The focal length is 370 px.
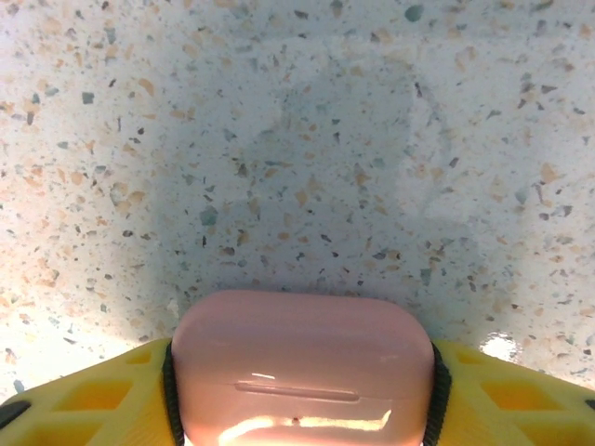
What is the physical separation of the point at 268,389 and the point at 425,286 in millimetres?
44

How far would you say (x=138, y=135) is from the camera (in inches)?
3.36

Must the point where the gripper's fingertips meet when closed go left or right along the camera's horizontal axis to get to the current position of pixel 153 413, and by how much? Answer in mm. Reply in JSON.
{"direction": "left", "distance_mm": 30}

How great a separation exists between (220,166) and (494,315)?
75 millimetres

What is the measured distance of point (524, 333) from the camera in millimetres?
89

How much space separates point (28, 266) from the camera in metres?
0.10

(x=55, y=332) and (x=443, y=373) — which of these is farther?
(x=55, y=332)

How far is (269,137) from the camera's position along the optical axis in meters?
0.08

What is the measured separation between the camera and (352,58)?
0.249ft

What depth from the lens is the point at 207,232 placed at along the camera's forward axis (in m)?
0.09

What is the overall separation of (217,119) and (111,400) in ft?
0.20

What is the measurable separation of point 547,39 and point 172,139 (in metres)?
0.08

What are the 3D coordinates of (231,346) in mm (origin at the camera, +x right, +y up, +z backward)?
(-14, -25, -77)

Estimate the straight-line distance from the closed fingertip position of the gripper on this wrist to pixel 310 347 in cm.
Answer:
2.0

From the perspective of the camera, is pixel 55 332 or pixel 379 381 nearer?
pixel 379 381

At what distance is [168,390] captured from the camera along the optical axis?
0.08m

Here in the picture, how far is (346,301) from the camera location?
0.08m

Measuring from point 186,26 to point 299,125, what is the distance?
3.2 cm

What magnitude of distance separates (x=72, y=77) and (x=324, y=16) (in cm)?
5.9

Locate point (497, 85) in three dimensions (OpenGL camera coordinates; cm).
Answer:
(4.1, 2.9, -7.5)

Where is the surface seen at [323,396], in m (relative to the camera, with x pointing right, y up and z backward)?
(0.005, -0.036, -0.077)

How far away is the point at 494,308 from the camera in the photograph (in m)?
0.09

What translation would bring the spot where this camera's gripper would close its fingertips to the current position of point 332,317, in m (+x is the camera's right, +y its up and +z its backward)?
(0.006, 0.015, 0.014)
